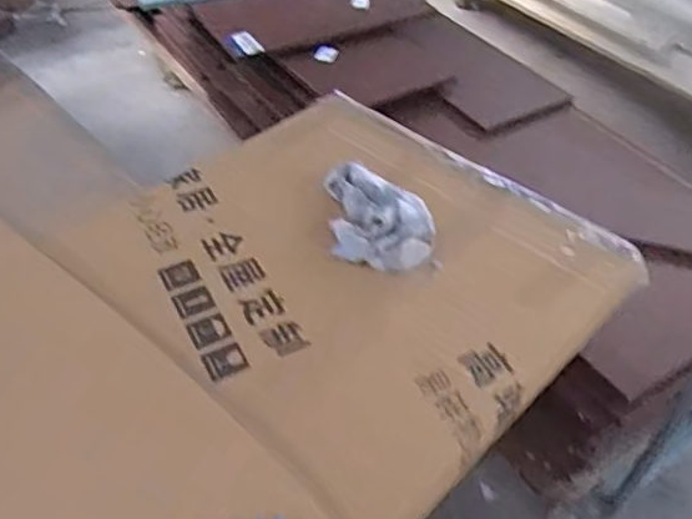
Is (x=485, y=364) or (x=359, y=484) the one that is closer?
(x=359, y=484)

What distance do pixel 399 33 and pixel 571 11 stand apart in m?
0.962

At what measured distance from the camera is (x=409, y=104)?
161.6 centimetres

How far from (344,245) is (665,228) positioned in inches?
33.17

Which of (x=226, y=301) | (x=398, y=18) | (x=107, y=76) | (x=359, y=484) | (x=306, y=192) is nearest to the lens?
(x=359, y=484)

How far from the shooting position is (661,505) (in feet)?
4.661

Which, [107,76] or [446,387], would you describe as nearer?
[446,387]

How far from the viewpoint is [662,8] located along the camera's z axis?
201.6cm

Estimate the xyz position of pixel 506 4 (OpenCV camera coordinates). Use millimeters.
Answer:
(606, -961, 2647)

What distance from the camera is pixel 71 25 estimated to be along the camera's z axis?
2.538 metres

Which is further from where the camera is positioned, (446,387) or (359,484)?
(446,387)

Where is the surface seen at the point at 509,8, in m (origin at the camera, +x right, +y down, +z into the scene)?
(0.619, -0.953, 2.664)

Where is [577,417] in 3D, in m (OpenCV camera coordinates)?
(0.383, 0.261, 1.171)

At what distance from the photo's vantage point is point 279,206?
2.982 ft

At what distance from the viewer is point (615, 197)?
1.445m

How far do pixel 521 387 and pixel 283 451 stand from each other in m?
0.260

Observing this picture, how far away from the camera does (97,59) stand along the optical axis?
2.266 metres

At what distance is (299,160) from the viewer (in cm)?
97.9

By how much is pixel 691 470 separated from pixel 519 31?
1783 millimetres

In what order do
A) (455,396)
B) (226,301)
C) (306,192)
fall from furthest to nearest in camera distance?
(306,192) → (226,301) → (455,396)

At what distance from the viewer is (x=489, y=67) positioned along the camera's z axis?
5.317 feet

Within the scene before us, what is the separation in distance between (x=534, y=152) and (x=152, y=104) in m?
1.339

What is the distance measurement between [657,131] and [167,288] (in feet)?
6.451
